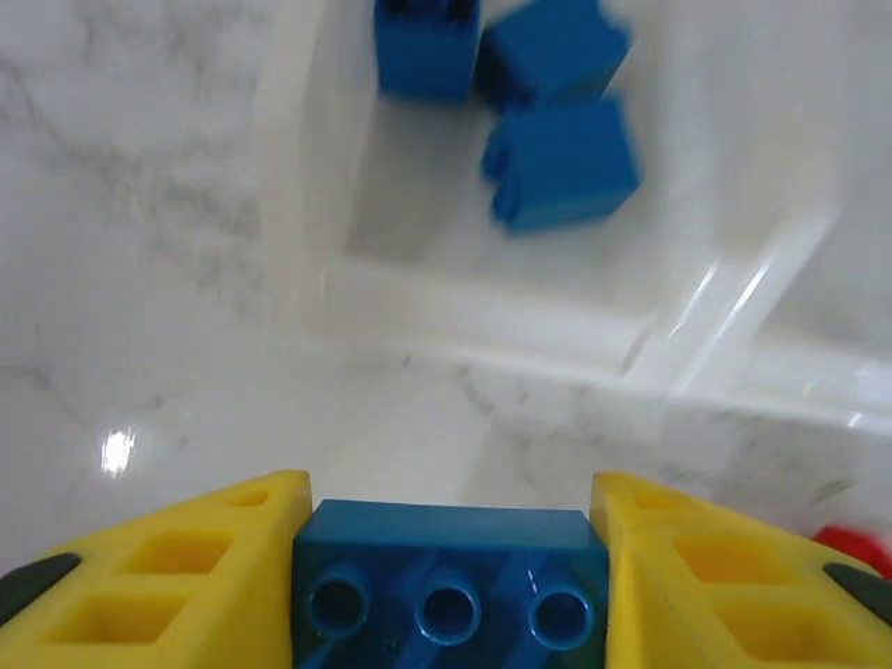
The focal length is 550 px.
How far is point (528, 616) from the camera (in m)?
0.073
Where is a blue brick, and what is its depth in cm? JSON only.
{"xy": [562, 160], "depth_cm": 16.6}
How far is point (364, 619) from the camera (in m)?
0.072
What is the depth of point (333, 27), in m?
0.136
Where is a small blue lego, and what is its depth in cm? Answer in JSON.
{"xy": [552, 49], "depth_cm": 17.0}
